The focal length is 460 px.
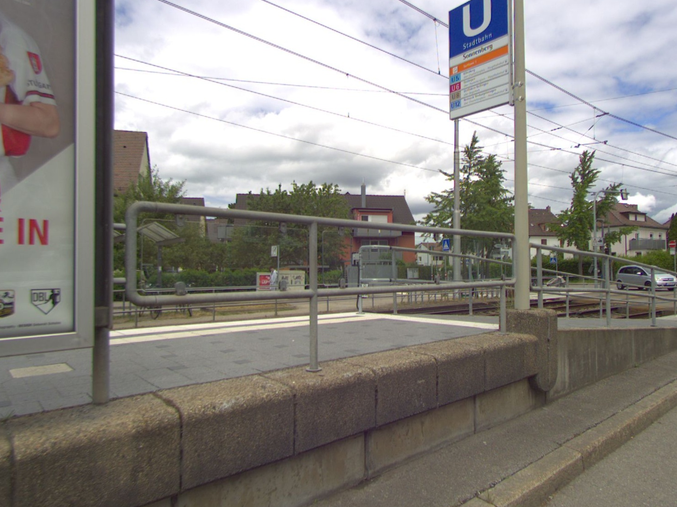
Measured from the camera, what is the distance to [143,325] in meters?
11.3

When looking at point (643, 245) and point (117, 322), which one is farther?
point (643, 245)

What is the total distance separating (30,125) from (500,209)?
38.4 meters

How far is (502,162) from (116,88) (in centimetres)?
4399

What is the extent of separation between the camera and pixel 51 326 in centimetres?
1179

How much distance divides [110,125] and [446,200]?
1459 inches

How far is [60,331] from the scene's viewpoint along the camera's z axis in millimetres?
10605

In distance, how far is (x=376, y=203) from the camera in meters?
51.4

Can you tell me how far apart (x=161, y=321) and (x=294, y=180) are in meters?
24.6

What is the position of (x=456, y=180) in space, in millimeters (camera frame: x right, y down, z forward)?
(5485, -3265, 21062)

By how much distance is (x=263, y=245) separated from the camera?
33711mm

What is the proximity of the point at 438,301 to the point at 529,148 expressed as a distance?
14.5m

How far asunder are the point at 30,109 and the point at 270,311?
1349 cm

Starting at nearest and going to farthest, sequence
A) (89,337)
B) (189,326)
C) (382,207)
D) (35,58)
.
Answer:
(35,58)
(89,337)
(189,326)
(382,207)

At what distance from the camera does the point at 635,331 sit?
5.92 meters

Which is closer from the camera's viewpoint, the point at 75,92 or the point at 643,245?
the point at 75,92

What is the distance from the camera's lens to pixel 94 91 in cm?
201

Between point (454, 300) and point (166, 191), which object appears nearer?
point (454, 300)

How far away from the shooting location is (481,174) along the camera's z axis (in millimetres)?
41619

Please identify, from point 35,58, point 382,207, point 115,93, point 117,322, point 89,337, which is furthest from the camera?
point 382,207

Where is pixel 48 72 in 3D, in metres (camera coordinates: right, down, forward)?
(-1.18, -0.71, 1.88)

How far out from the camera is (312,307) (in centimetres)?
1690

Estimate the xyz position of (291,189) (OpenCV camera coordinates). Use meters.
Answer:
(-3.62, -4.82, 35.61)
